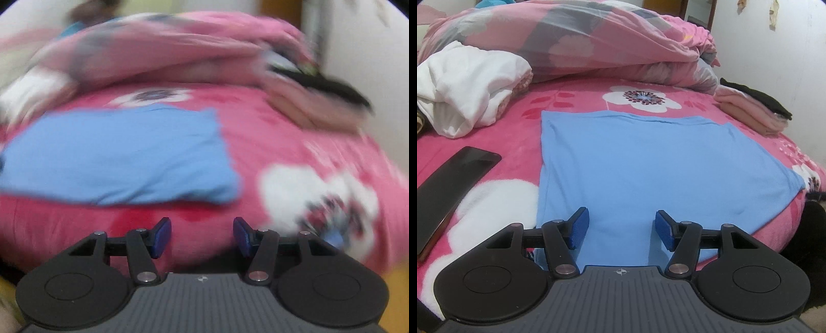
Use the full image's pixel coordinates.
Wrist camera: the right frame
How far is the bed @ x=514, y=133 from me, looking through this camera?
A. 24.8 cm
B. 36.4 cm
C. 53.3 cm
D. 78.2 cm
A.
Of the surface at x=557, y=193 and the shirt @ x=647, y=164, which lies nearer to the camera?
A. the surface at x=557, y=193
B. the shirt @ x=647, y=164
A.
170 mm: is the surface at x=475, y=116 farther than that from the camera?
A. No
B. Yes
B.
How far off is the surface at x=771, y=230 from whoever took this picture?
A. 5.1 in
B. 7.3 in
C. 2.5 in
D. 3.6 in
B.
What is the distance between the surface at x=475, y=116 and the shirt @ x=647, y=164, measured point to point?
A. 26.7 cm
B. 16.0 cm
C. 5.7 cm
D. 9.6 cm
A.
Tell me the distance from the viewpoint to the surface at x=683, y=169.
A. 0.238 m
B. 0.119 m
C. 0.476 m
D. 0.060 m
A.
